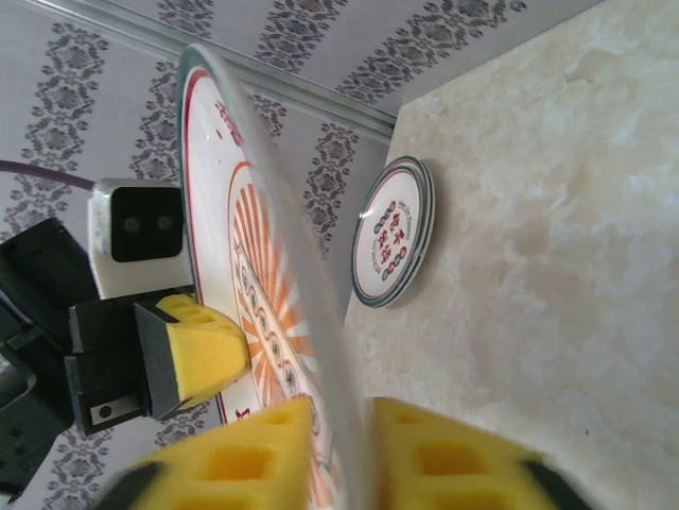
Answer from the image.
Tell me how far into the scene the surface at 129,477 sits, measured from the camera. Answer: Roughly 6.0 cm.
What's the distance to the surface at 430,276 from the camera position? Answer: Roughly 47.6 cm.
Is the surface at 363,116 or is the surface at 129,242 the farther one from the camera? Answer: The surface at 363,116.
